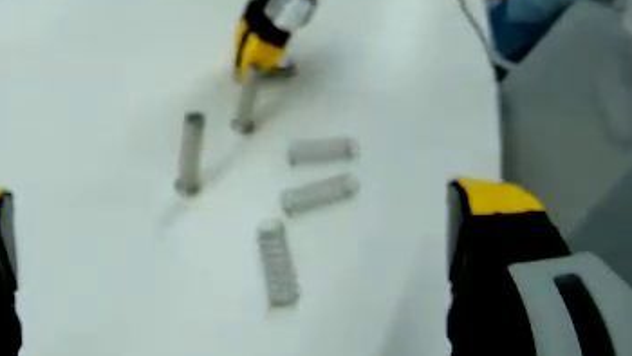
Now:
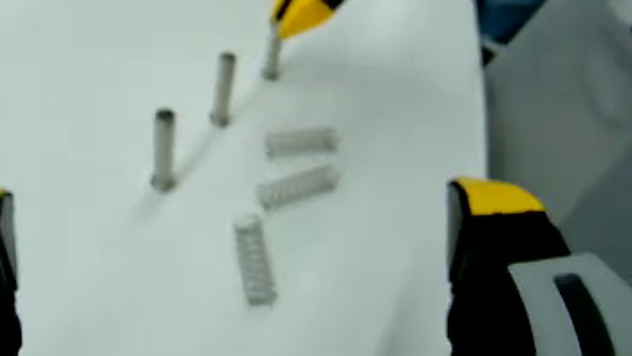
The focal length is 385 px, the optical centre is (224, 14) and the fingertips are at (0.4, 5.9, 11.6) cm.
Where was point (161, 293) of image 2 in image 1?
[184, 295]
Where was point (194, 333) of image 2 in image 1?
[216, 334]
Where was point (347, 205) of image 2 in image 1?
[366, 211]
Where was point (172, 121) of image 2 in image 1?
[201, 125]
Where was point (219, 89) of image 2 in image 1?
[243, 96]
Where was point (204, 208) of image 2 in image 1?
[228, 213]
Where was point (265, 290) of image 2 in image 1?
[289, 292]
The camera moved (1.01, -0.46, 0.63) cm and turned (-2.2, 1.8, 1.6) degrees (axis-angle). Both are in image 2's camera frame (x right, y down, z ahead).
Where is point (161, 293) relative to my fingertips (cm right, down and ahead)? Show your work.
In image 1: (184, 295)
Lens distortion: too large to triangulate
Estimated depth ≈ 15.3 cm
Right of the camera ≈ -3.2 cm
Down from the camera ≈ 13.9 cm
Offset = (right, down, depth) − fingertips = (-3.2, 13.9, 15.3) − (0.4, 5.9, 11.6) = (-3.6, 8.0, 3.7) cm
Would closing now pinch that exact spot? no
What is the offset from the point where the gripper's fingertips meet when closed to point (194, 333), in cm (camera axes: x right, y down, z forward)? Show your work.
In image 1: (216, 334)
Lens distortion: too large to triangulate
Estimated depth ≈ 13.4 cm
Right of the camera ≈ -1.5 cm
Down from the camera ≈ 15.0 cm
Offset = (right, down, depth) − fingertips = (-1.5, 15.0, 13.4) − (0.4, 5.9, 11.6) = (-1.9, 9.1, 1.8) cm
Would closing now pinch that exact spot? no
